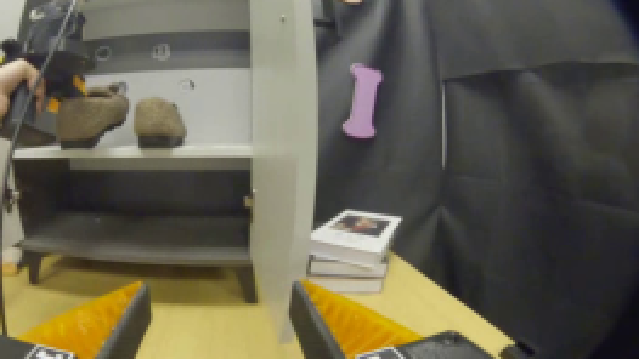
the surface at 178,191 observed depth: 65.2 cm
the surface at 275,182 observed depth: 28.8 cm
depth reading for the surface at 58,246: 35.0 cm
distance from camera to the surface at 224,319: 42.1 cm
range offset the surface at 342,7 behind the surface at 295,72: 71.9 cm
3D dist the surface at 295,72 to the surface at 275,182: 12.5 cm
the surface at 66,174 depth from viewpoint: 53.6 cm
